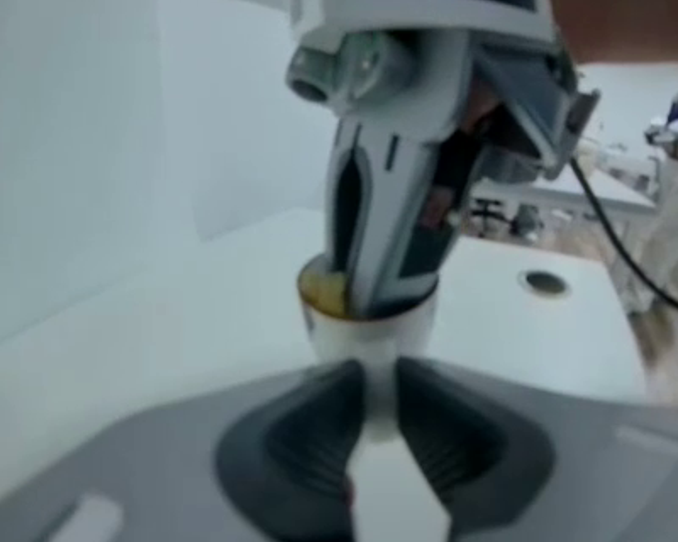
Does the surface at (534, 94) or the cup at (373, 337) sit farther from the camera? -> I'd go with the cup at (373, 337).
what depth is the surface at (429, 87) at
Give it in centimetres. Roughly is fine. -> I'd estimate 7 cm.
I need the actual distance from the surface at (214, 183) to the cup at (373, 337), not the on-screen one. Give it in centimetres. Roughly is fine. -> Close to 45 cm.
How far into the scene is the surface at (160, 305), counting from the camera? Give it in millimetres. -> About 278 mm.
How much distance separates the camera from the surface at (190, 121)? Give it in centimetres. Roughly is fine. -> Roughly 38 cm.
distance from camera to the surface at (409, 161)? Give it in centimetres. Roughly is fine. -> Maybe 9 cm.
